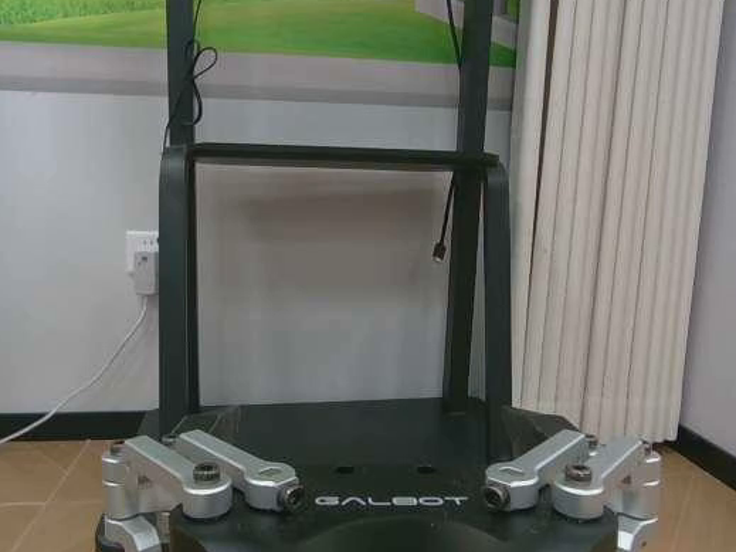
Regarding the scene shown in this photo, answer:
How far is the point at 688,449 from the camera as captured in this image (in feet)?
3.812

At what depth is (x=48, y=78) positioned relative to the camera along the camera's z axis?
3.288 ft

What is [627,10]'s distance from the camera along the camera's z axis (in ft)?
3.349

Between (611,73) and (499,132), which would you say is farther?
(499,132)

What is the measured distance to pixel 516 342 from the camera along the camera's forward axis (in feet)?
3.578

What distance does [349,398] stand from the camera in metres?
1.201

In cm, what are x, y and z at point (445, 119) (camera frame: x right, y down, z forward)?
(15.6, -31.6, 114.1)

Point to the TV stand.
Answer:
(325, 301)

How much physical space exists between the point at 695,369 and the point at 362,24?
0.966 m

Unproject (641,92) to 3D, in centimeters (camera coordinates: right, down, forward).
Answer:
(50.4, -33.7, 104.8)

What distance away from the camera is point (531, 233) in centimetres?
106.8

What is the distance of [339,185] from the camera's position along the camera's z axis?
44.27 inches

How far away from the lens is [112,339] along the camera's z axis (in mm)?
1099

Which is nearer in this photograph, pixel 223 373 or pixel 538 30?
pixel 538 30

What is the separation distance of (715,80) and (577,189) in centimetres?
33.0

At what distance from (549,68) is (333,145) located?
0.425 metres

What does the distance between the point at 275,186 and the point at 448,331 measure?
449 millimetres

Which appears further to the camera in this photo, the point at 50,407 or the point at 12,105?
the point at 50,407
